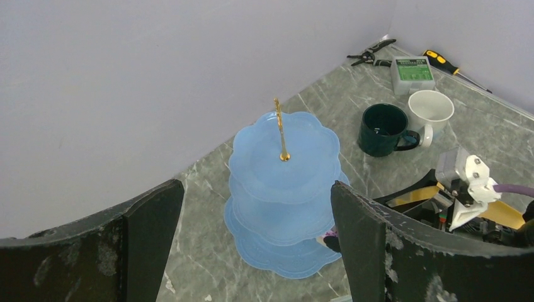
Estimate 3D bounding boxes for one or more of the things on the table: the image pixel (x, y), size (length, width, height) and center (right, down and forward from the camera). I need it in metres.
- white mug: [429, 112], [0.135, 0.086, 0.089], [0.332, -0.057, 0.588] m
- dark green mug: [382, 126], [0.111, 0.094, 0.085], [0.255, -0.038, 0.588] m

